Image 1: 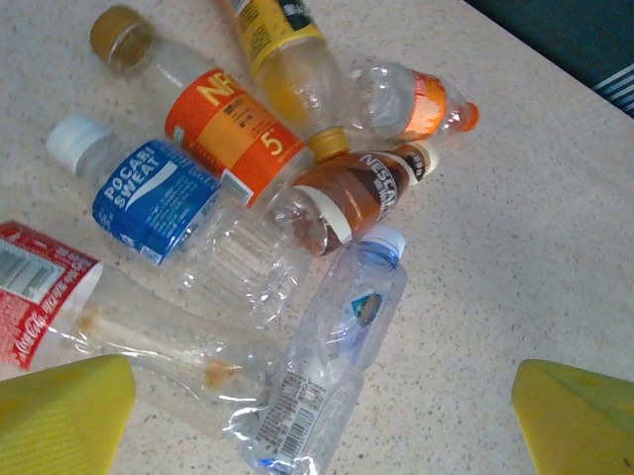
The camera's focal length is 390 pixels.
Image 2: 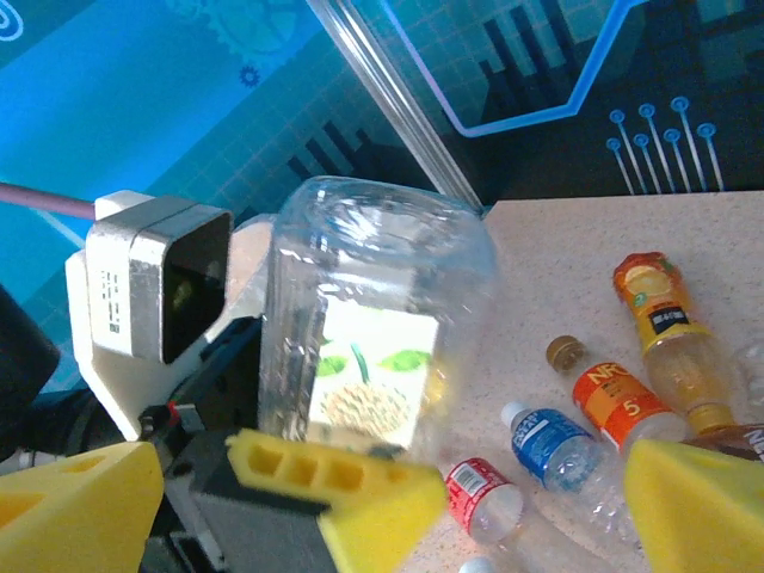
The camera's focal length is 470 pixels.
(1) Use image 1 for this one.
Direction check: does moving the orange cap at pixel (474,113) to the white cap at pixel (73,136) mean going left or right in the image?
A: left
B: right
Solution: A
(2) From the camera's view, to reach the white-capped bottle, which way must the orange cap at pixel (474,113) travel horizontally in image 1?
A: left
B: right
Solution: A
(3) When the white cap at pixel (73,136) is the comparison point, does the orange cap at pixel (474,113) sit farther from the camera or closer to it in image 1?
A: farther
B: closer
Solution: A
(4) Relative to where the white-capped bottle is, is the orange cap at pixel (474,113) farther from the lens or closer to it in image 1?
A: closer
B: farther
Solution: B
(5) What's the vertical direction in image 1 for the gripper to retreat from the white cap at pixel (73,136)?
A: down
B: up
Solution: A
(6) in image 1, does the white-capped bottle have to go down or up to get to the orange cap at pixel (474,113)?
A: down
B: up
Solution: B
